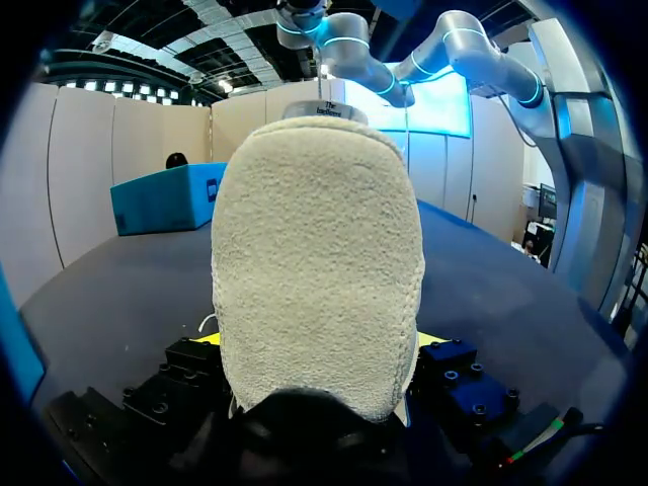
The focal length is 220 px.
How far away does the spot at pixel <216, 153> sit from the point where this was shot, in m? Number only. 2.44
Find out if the spot at pixel <180, 106> is farther than 0.9 m from the camera yes
Tell me how far into the scene the spot at pixel <211, 318> sits, measured from the camera. In m, please. Number only. 0.16
Tell me how far into the scene the spot at pixel <163, 171> sits, measured from the camera. In m, please. Number only. 0.34
How far does the spot at pixel <248, 122> lie from the point of view of this shot, in m? Number only. 2.20
If I'm looking through this camera, how far away is the spot at pixel <472, 293>, in m? Number only. 0.18
